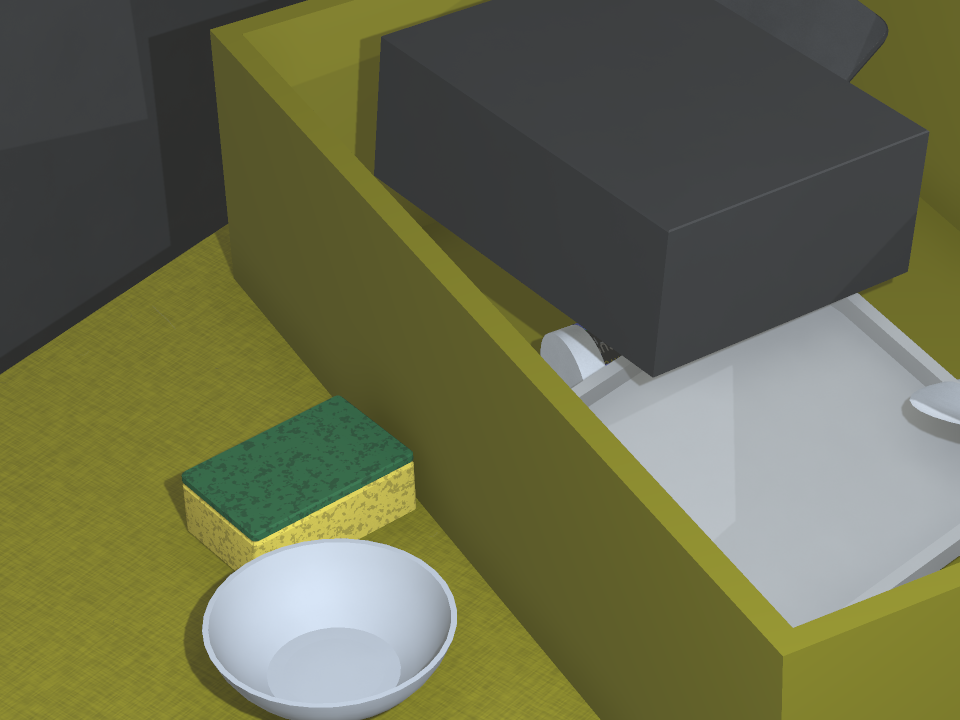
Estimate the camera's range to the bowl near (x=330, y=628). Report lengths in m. about 1.8 metres
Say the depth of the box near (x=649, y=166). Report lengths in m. about 1.8 metres
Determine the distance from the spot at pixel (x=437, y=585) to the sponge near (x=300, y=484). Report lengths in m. about 0.1 metres
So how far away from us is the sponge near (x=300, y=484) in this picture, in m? about 1.8 metres
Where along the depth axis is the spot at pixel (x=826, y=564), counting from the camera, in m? about 1.8 metres
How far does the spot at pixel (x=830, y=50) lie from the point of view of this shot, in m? about 1.9 metres
